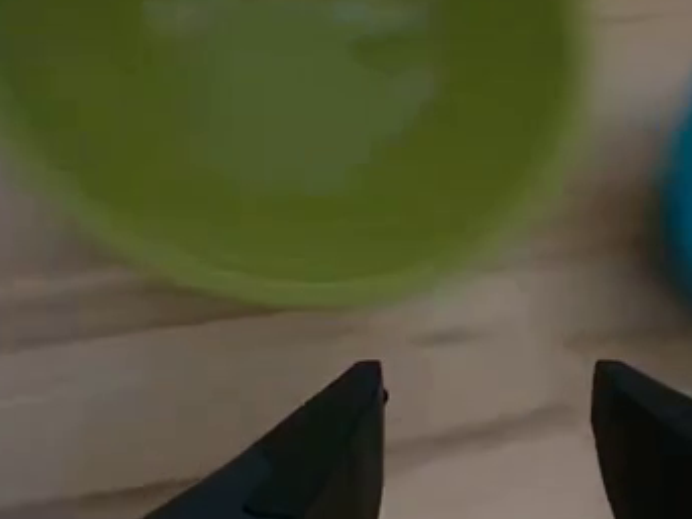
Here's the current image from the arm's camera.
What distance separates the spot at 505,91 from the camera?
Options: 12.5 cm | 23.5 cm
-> 23.5 cm
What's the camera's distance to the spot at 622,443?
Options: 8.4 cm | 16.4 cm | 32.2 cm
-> 8.4 cm
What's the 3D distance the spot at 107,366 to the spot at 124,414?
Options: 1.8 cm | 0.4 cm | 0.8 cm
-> 1.8 cm
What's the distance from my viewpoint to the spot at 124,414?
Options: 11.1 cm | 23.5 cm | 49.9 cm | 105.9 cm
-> 23.5 cm
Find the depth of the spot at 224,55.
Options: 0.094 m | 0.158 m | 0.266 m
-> 0.266 m
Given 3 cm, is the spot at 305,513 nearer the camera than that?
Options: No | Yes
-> No
